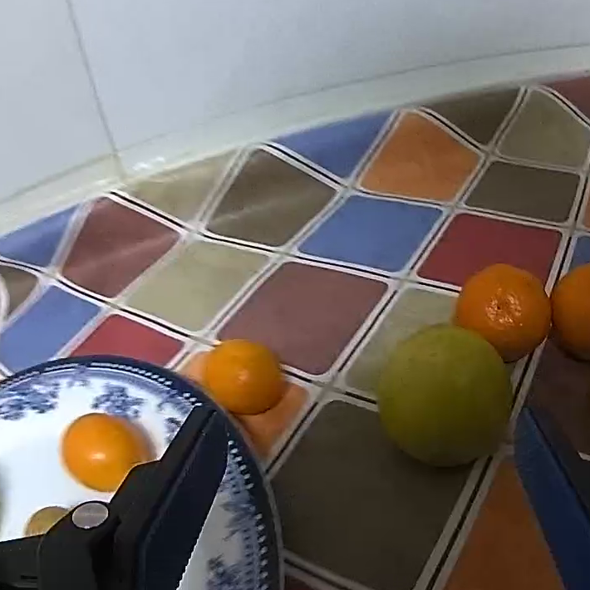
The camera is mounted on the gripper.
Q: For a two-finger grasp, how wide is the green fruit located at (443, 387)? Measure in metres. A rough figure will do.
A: About 0.05 meters, judging by the image.
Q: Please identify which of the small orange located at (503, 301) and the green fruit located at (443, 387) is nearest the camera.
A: The nearer one is the green fruit.
